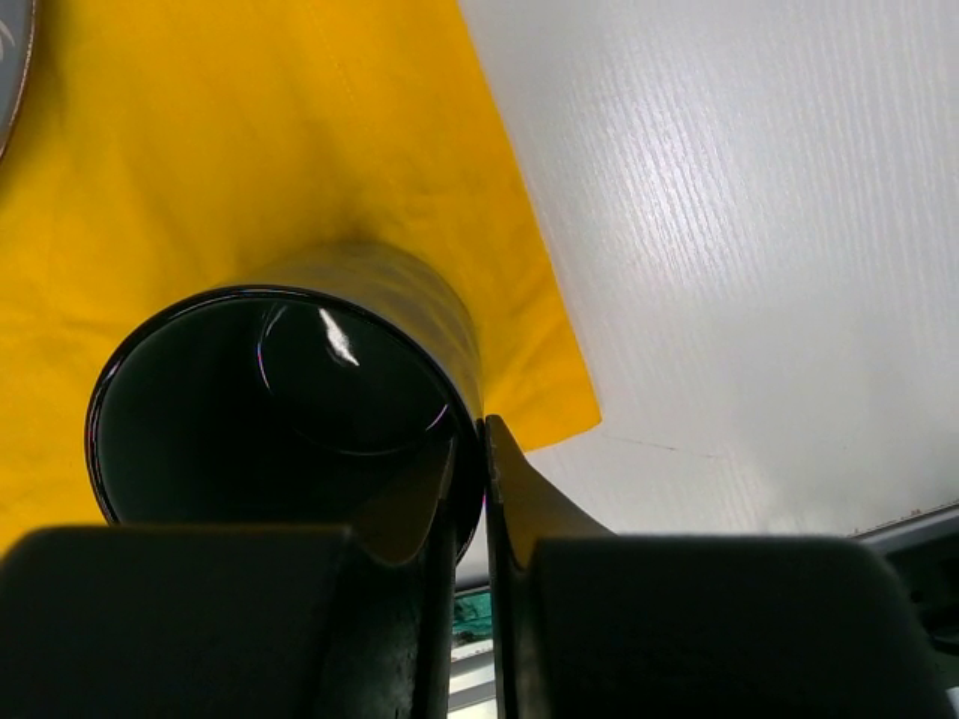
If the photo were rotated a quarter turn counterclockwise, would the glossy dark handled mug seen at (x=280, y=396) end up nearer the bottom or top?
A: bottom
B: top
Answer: A
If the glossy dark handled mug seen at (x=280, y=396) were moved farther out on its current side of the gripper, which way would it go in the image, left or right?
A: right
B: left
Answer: B
